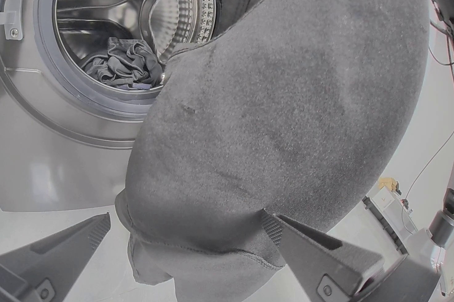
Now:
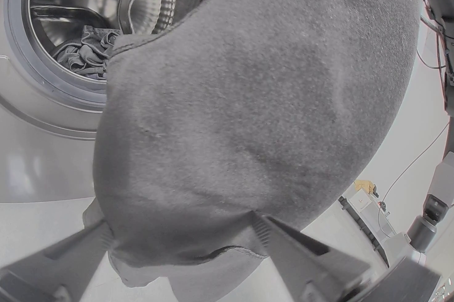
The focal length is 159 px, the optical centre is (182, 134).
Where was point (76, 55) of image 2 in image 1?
[104, 67]
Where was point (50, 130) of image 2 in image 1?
[81, 140]
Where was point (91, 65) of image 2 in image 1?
[120, 76]
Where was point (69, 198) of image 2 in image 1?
[96, 205]
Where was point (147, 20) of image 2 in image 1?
[165, 28]
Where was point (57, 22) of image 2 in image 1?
[78, 34]
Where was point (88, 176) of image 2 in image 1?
[115, 183]
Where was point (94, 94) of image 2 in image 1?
[125, 105]
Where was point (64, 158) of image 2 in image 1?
[93, 166]
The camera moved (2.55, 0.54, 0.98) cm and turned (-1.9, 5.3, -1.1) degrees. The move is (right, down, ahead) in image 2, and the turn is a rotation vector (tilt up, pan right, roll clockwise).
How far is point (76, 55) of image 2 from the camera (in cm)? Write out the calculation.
In image 1: (104, 67)
Lens distortion: too large to triangulate
Estimated depth ≈ 27.1 cm
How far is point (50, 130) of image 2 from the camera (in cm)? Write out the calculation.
In image 1: (81, 140)
Lens distortion: too large to triangulate
Estimated depth ≈ 22.2 cm
